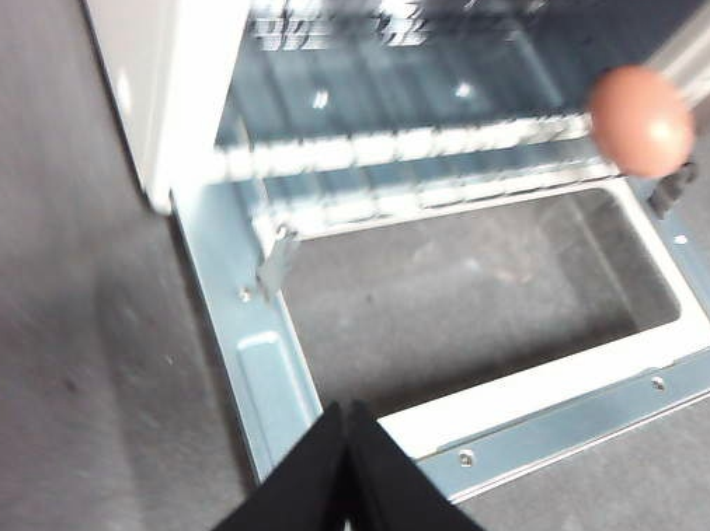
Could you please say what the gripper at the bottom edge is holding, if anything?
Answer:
The gripper does not appear to be holding anything.
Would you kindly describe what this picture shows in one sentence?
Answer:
A tilted view shows a metal appliance-like frame with an open, windowed door lying over a dark grey surface, with a rounded orange-brown object at the upper right and a black gripper at the bottom.
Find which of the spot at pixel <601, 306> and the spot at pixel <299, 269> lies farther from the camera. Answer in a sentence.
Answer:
I think the spot at pixel <601, 306>.
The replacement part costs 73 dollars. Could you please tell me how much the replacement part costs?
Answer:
73 dollars
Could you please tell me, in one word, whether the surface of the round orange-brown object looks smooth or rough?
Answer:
Smooth
